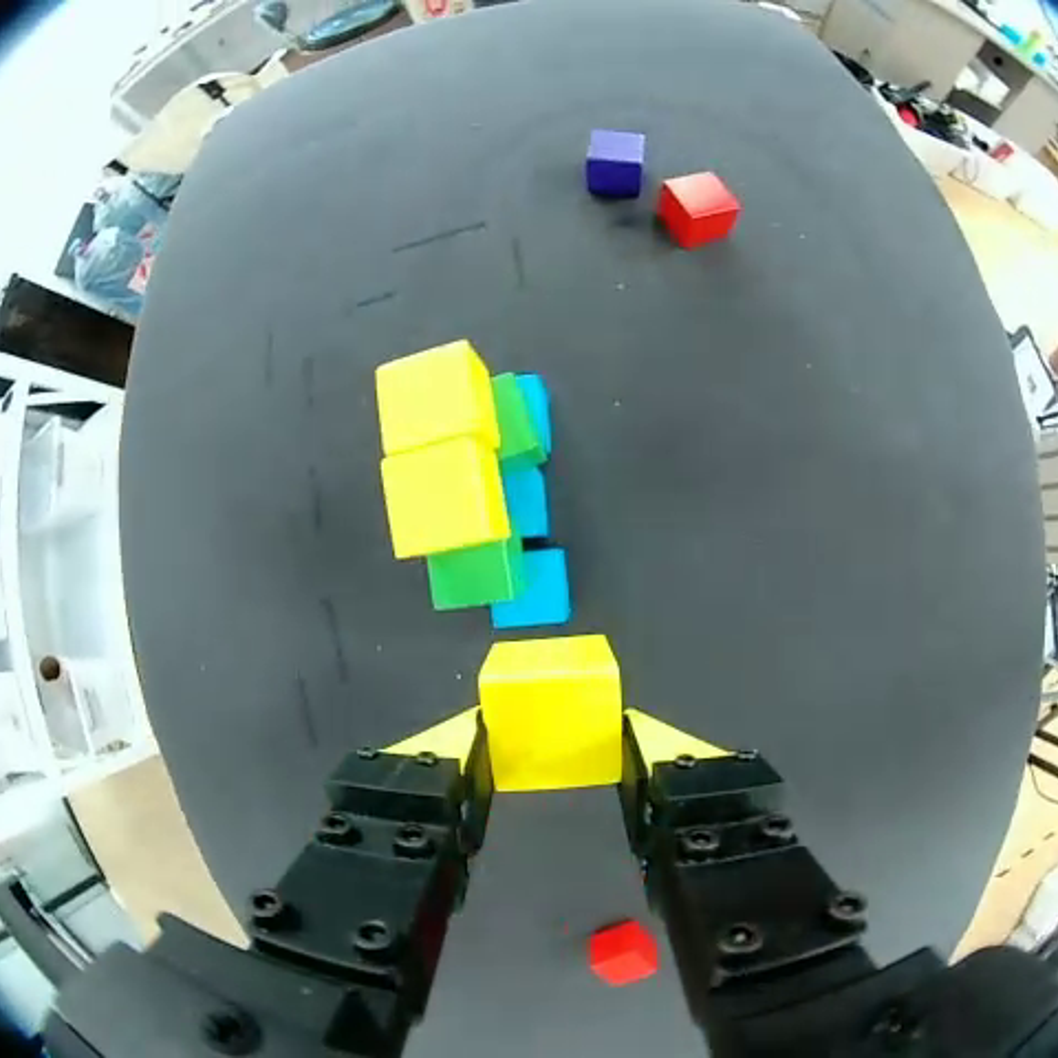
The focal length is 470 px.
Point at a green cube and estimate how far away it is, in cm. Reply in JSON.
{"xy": [481, 574], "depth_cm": 15.9}
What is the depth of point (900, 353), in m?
0.198
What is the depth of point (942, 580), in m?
0.193
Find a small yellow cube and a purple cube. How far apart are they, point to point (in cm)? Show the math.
Small yellow cube: pixel (441, 490), depth ≈ 13.0 cm
Purple cube: pixel (613, 153), depth ≈ 18.5 cm
Difference in the image plane ≈ 20.4 cm
Depth difference = 18.5 − 13.0 = 5.5 cm
Distance = √(difference in the image plane² + depth difference²) = √(20.4² + 5.5²) = 21.1 cm
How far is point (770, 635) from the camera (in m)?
0.204
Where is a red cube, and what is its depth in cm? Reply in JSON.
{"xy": [697, 208], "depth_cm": 18.0}
